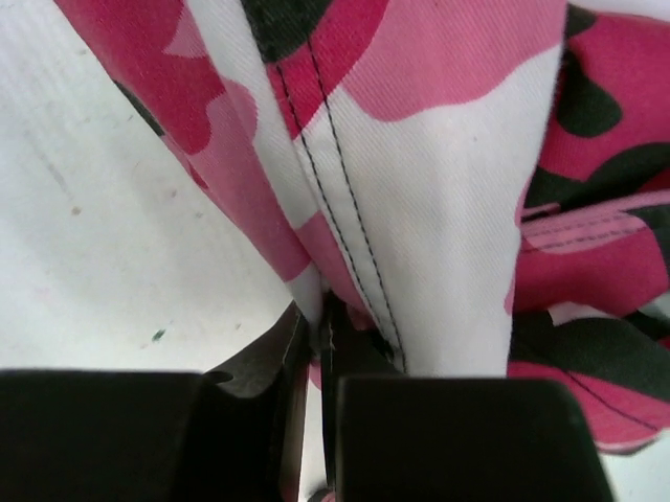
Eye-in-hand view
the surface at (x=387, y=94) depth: 80 millimeters
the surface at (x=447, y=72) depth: 79 millimeters
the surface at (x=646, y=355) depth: 130 millimeters
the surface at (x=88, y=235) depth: 143 millimeters
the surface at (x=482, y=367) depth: 120 millimeters
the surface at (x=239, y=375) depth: 75 millimeters
